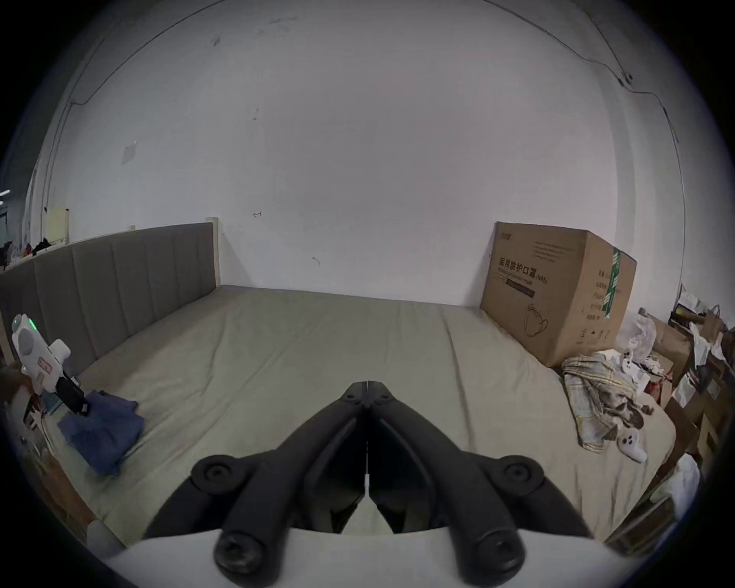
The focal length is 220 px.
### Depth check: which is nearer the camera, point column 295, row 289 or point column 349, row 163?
point column 349, row 163

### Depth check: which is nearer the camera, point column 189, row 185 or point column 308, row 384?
point column 308, row 384

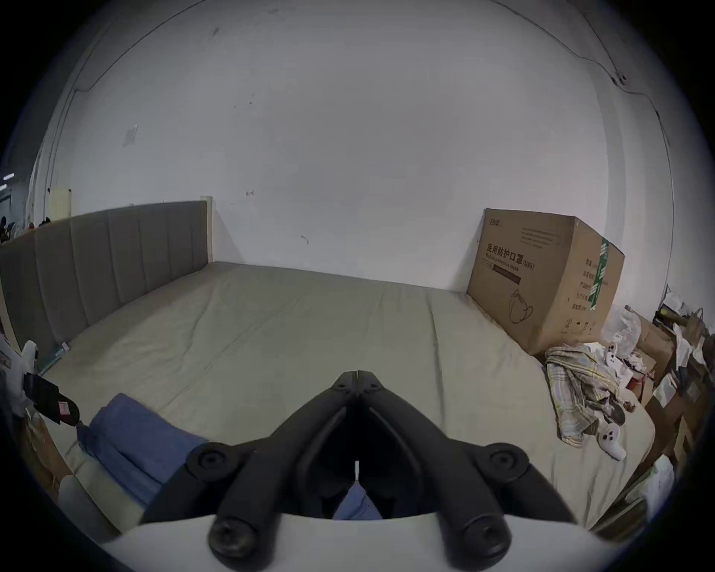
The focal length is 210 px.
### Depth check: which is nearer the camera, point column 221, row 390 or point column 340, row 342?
point column 221, row 390

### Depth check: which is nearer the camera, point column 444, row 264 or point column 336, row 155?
point column 336, row 155

